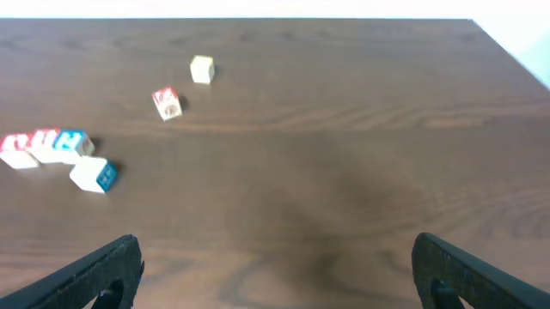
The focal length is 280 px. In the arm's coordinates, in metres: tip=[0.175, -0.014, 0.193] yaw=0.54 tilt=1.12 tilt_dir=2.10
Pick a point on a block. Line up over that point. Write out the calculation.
Block: pixel (94, 172)
Spot straight below the gripper: below the image
Error right in the image ≈ -0.200 m
Error up in the image ≈ 0.149 m
Image right, in the arm's axes = (cos(yaw), sin(yaw)) = (cos(0.54), sin(0.54)) = (0.858, 0.514)
Image up, in the arm's axes = (-sin(yaw), cos(yaw)) = (-0.514, 0.858)
Move = error right · image right + error up · image up = -0.200 · (0.858, 0.514) + 0.149 · (-0.514, 0.858) = (-0.248, 0.025) m
Goal = tip + move = (0.175, -0.014) + (-0.248, 0.025) = (-0.073, 0.011) m
Length of the move = √((-0.248)² + 0.025²) = 0.249 m
Lined up before moving (within 0.02 m)? 0.249 ≥ 0.02, so no
